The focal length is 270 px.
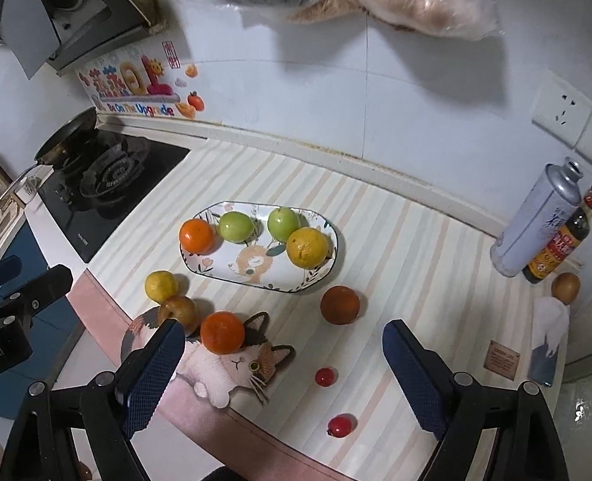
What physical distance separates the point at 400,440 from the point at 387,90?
0.513 metres

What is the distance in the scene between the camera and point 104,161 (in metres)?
0.658

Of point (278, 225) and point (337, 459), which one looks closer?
point (337, 459)

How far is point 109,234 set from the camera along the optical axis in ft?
1.743

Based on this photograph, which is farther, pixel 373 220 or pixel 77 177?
pixel 77 177

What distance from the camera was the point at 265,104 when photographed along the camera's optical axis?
51.8 centimetres

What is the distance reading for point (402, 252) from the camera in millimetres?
440

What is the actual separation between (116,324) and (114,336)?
0.081 feet

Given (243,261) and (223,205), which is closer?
(243,261)

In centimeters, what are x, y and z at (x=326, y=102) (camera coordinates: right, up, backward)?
(5.7, 24.9, -44.6)

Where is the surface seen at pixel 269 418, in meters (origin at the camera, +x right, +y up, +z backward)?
(-0.034, -0.244, -0.314)

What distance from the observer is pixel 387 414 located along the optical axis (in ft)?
0.987

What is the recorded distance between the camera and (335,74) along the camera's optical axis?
0.386 m

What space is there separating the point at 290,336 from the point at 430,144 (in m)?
0.384

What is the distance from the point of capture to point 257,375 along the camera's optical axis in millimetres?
350

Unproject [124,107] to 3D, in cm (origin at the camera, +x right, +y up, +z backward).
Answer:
(-64.1, 51.3, -78.9)

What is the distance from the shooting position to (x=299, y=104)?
478mm

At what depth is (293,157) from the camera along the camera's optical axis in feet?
1.944

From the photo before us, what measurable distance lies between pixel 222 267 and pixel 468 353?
1.401 feet

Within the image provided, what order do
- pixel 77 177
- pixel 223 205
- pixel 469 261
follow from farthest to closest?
1. pixel 77 177
2. pixel 223 205
3. pixel 469 261

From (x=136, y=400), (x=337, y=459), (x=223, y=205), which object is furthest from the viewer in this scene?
(x=223, y=205)

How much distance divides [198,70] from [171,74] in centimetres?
11.1

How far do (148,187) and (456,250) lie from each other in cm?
69.9
